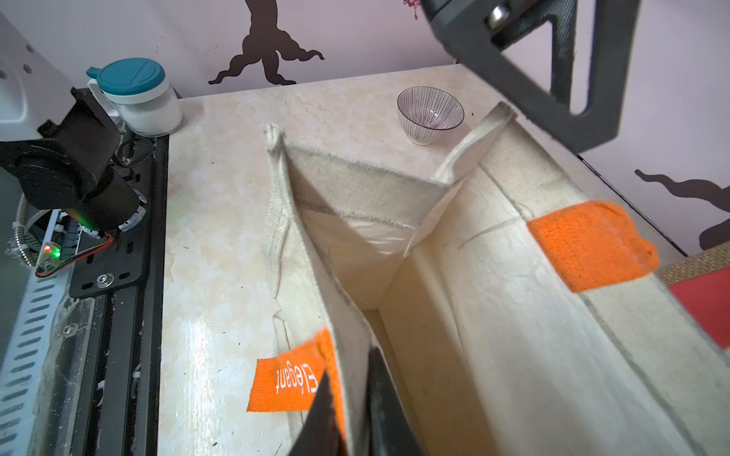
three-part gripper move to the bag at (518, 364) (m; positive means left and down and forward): -0.089, 0.043, 0.031
